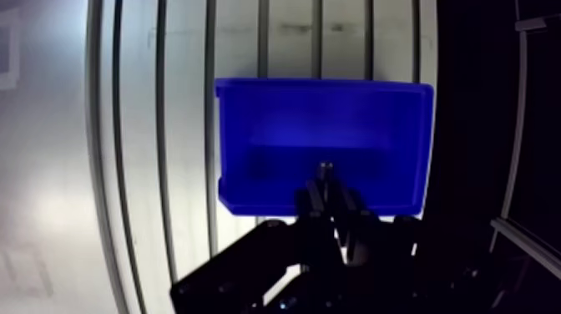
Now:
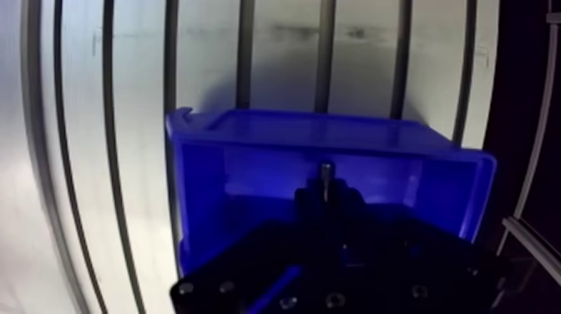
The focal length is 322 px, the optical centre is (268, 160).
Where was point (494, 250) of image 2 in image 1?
[487, 247]
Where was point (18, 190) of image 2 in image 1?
[68, 161]
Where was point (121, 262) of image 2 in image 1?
[158, 219]
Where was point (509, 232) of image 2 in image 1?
[499, 232]
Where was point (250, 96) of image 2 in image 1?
[267, 73]
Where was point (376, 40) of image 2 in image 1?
[351, 32]
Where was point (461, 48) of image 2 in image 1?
[410, 34]
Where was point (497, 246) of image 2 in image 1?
[489, 245]
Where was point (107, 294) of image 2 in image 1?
[140, 255]
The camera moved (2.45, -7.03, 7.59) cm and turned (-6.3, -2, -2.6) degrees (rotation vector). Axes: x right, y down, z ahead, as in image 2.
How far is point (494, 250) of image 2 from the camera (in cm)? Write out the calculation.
In image 1: (487, 247)
Lens distortion: too large to triangulate
Depth ≈ 125.7 cm
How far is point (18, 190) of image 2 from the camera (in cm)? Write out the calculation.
In image 1: (68, 161)
Lens distortion: too large to triangulate
Depth ≈ 23.0 cm
